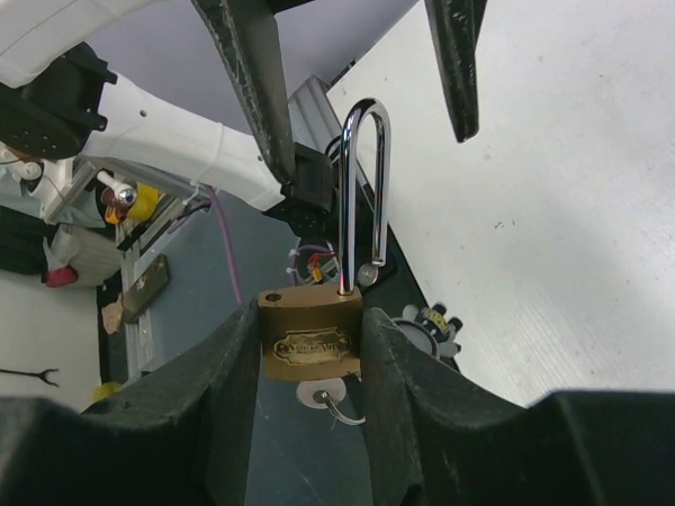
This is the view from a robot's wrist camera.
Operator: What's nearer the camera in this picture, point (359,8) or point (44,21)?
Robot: point (44,21)
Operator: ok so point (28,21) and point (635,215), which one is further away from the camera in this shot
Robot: point (635,215)
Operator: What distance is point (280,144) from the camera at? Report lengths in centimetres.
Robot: about 13.7 cm
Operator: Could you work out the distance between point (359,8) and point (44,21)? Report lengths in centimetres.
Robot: about 52.2 cm
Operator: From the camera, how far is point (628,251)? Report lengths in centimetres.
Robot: about 43.0 cm
